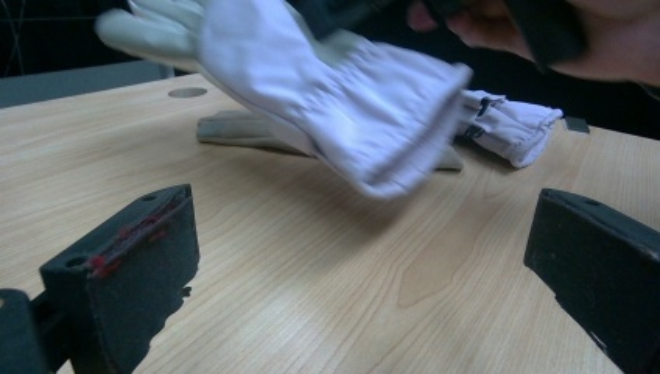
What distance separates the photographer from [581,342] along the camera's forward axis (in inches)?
5.88

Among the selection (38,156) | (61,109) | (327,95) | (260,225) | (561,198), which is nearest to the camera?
(561,198)

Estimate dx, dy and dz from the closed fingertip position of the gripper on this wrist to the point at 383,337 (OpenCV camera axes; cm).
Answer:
(1.4, 5.9, 3.5)

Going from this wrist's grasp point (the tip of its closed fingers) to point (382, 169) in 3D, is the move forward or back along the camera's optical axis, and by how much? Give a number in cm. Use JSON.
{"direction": "forward", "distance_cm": 6.3}

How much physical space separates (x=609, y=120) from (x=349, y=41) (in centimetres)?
37.8

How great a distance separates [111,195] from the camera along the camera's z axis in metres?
0.236

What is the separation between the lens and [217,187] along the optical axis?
9.80 inches

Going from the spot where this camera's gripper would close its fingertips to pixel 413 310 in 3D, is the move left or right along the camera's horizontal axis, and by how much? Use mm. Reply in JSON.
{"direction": "right", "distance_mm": 30}

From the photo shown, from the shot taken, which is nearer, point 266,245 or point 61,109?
point 266,245

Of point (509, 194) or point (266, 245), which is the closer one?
point (266, 245)

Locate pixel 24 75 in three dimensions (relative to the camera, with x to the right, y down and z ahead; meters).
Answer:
(-0.988, -0.361, 1.084)

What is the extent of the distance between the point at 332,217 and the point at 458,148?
0.167 meters

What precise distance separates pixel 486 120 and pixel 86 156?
34.8 cm

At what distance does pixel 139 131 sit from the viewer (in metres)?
0.333

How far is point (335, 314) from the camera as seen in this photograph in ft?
0.519

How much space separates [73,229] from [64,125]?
0.200 m

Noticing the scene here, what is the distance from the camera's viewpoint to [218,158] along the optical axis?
0.949ft

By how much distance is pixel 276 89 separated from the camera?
0.188m

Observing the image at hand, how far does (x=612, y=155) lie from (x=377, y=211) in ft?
0.845

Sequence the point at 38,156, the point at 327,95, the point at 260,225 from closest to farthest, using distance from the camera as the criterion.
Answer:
the point at 327,95 → the point at 260,225 → the point at 38,156

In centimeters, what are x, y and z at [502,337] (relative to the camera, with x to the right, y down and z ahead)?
(7.7, 6.7, 15.0)

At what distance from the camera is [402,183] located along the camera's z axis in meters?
0.187

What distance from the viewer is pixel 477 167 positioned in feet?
0.950

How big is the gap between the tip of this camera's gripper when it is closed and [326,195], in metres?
0.133

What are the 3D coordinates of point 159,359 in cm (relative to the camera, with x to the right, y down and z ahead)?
(-6.9, 7.0, 13.6)

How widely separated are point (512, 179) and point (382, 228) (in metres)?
0.134
